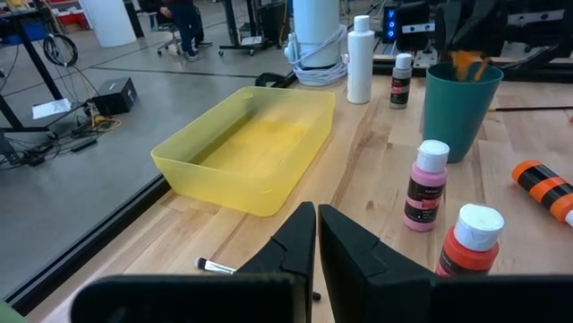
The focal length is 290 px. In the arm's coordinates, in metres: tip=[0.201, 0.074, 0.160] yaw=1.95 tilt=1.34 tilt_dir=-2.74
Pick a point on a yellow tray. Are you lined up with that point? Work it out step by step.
Yellow tray: pixel (234, 161)
Where the gripper would land, going straight down: below the image
Error right in the image ≈ -0.116 m
Error up in the image ≈ 0.313 m
Image right, in the arm's axes = (cos(yaw), sin(yaw)) = (cos(1.95), sin(1.95)) = (-0.370, 0.929)
Image up, in the arm's axes = (-sin(yaw), cos(yaw)) = (-0.929, -0.370)
Move = error right × image right + error up × image up = -0.116 × (-0.370, 0.929) + 0.313 × (-0.929, -0.370) = (-0.248, -0.224) m
New position = tip + move = (0.201, 0.074) + (-0.248, -0.224) = (-0.047, -0.150) m
Distance to move = √((-0.248)² + (-0.224)²) = 0.334 m
Lined up (within 0.02 m)? 0.334 ≥ 0.02, so no
